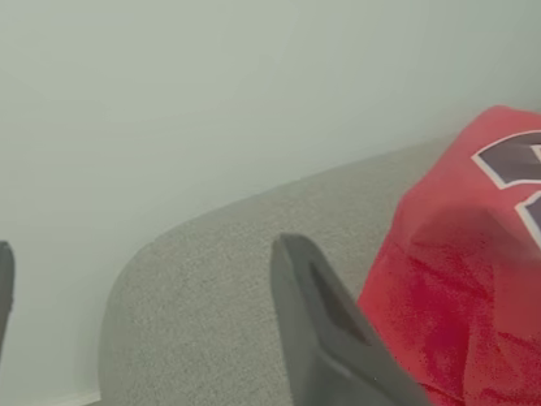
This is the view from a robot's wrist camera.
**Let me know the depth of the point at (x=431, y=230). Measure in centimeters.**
28.9 centimeters.

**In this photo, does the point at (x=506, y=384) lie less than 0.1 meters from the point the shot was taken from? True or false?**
False.

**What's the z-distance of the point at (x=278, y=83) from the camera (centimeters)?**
60.6 centimeters.

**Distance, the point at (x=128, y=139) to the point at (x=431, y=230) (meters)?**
0.352 meters.

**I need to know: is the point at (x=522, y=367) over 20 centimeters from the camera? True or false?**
True.

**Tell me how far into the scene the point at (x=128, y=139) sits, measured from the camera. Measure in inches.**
22.6 inches.

